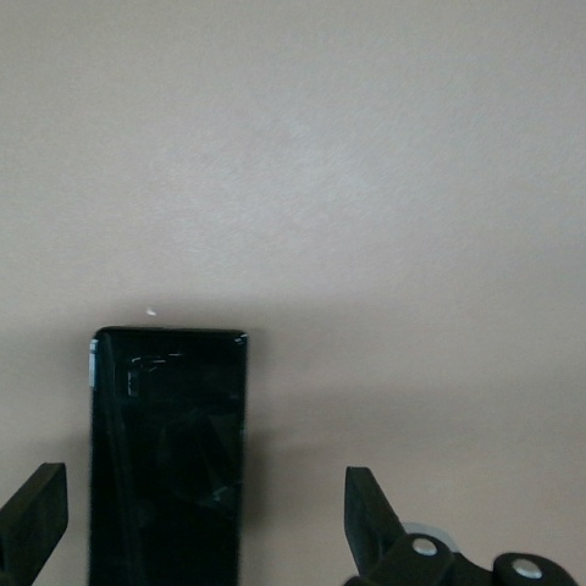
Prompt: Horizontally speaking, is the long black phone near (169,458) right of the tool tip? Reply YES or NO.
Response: NO.

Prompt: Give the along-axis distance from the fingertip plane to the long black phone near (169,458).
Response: 5.0 cm.

